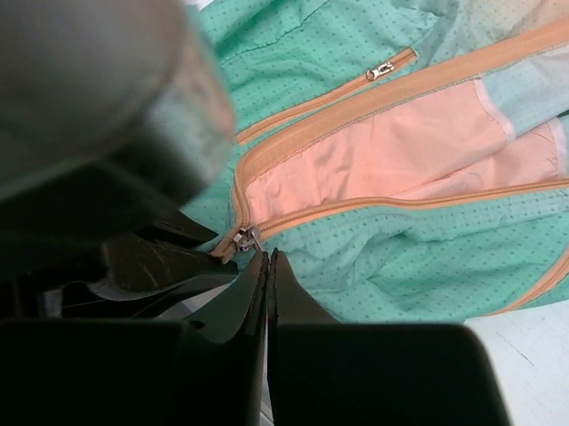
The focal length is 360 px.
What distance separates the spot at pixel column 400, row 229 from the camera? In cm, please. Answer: About 25.5cm from the camera.
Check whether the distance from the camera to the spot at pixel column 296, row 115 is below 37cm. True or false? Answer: true
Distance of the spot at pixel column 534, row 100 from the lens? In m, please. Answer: 0.257m from the camera.
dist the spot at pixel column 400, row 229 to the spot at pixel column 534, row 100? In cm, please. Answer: About 13.6cm, straight-line.
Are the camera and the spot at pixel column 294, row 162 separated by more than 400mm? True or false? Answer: false
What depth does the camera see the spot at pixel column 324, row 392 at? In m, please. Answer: The camera is 0.030m from the spot at pixel column 324, row 392.
